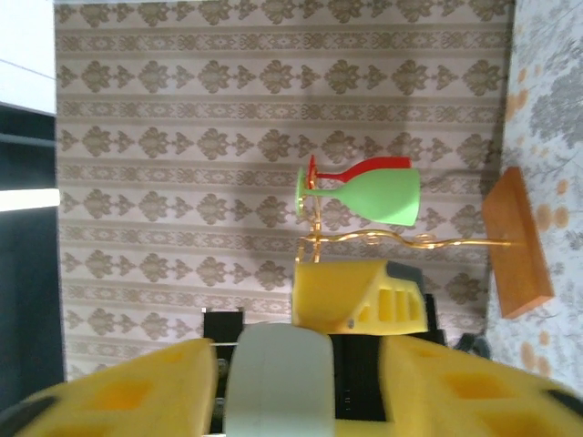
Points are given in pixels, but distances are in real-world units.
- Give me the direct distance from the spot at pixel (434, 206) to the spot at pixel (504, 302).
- 0.237 metres.
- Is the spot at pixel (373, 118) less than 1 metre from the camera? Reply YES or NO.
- YES.
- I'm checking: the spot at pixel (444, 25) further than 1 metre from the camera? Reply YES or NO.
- NO.
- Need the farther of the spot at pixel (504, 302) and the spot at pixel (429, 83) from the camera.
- The spot at pixel (429, 83).
